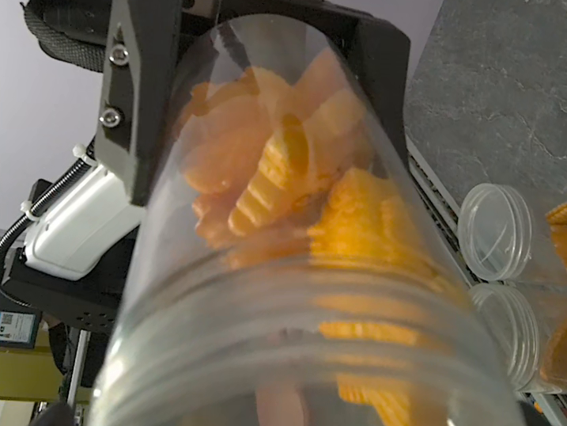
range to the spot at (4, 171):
29.8 inches
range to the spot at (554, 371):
14.8 inches
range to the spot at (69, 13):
9.2 inches
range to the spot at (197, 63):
5.6 inches
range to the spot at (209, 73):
5.2 inches
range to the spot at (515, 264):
14.6 inches
